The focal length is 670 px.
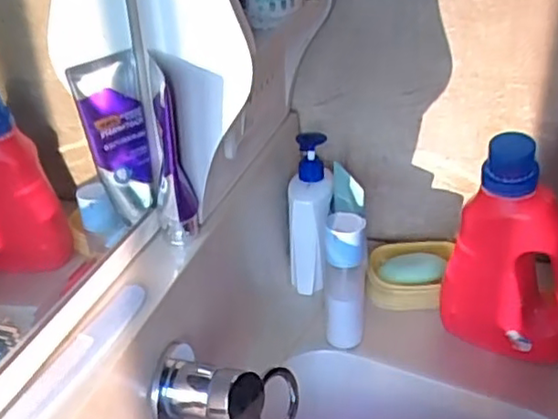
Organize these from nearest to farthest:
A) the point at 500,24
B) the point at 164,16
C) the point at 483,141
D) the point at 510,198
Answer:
the point at 164,16
the point at 510,198
the point at 500,24
the point at 483,141

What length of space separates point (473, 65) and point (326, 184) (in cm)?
20.4

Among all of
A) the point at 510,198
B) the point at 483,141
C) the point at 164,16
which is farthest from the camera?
the point at 483,141

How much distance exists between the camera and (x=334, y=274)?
69.6 cm

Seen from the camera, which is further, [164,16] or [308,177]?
[308,177]

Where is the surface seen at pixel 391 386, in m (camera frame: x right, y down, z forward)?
(0.125, 0.196, 0.727)

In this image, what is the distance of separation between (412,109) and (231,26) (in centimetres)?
33.0

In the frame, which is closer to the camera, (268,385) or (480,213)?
(268,385)

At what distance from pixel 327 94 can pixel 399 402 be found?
362 mm

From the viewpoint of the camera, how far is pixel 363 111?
0.794 m

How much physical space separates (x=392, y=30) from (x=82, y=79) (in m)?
0.372

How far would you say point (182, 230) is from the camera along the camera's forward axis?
0.578m

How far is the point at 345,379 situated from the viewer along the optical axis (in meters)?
0.741

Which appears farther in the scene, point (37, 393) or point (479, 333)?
point (479, 333)

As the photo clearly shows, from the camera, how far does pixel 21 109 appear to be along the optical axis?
898 millimetres

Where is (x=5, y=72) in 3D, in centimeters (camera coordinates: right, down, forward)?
(-35.0, -17.3, 87.0)

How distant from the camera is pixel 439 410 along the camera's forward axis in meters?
0.714

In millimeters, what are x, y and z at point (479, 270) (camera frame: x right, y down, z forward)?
(206, 63, 678)

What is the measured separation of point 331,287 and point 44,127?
0.469 metres

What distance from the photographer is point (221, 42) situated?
1.693 ft

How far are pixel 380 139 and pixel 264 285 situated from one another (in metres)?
0.225

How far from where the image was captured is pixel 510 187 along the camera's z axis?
0.617 m

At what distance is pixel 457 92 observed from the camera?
74.9cm
